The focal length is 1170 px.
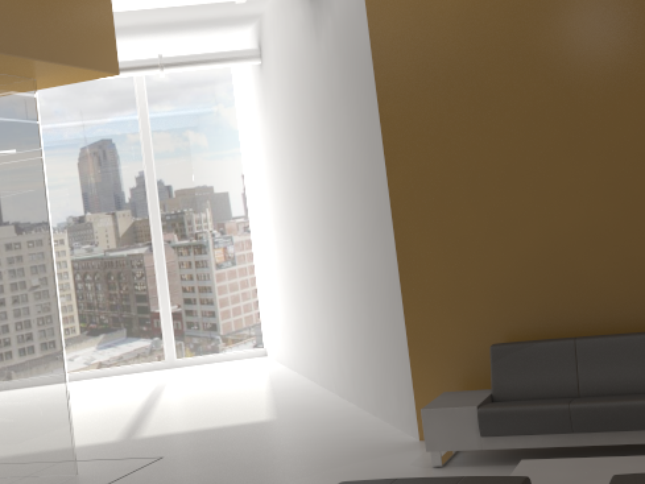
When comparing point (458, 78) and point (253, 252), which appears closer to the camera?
point (458, 78)

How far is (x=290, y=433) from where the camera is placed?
414 inches

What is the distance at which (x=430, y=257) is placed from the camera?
9422mm

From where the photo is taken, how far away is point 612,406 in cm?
797

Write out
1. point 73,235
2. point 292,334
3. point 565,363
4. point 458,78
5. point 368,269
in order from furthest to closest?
point 73,235 > point 292,334 > point 368,269 > point 458,78 > point 565,363

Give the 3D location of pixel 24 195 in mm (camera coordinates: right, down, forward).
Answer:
(-2387, -367, 9220)

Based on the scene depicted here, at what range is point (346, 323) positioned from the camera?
1170cm

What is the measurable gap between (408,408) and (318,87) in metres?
3.53

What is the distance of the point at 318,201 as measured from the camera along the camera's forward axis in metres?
12.3

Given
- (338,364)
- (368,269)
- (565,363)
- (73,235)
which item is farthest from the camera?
(73,235)

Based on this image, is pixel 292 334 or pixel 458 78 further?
pixel 292 334

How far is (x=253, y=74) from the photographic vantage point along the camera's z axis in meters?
15.5

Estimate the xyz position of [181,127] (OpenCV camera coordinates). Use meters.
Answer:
(-2.10, -1.70, 17.23)

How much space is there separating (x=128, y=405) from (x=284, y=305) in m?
2.70

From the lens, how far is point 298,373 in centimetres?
1482

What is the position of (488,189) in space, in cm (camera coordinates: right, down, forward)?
(129, -42, 925)

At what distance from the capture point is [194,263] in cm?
1724

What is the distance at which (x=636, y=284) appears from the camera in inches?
352

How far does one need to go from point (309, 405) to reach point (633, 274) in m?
4.21

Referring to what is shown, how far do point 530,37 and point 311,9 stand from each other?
3.04 meters

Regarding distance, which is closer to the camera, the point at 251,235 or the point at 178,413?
the point at 178,413

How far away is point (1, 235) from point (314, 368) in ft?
18.3

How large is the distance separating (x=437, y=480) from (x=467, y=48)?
13.8ft
